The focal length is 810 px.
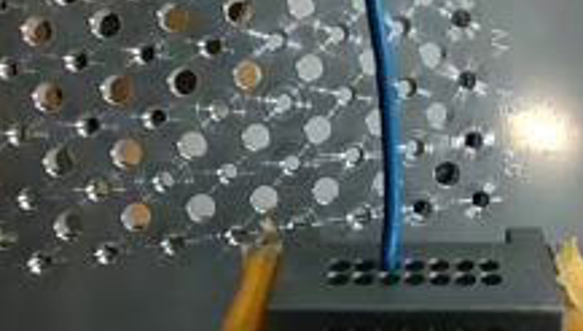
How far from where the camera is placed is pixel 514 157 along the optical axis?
0.261 metres

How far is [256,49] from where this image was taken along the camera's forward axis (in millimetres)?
259

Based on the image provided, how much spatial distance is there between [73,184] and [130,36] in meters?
0.049

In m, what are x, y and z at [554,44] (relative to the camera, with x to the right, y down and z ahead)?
(0.087, -0.040, 0.259)

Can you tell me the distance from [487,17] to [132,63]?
113mm

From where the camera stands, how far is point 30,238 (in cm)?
26.3

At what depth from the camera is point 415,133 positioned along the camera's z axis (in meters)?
0.260

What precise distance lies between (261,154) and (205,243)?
0.110ft

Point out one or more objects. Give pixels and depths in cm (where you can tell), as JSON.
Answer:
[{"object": "desk", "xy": [28, 87], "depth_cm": 26.0}, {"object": "blue cable", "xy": [382, 60]}, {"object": "connector", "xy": [417, 289]}]

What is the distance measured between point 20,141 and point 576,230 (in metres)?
0.180

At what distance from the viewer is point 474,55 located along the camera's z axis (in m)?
0.259

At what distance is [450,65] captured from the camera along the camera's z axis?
0.259m

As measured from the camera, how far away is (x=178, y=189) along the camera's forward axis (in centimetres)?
26.2

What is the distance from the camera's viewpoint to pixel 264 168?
261mm

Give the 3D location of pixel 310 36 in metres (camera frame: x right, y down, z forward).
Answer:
(0.006, -0.041, 0.258)
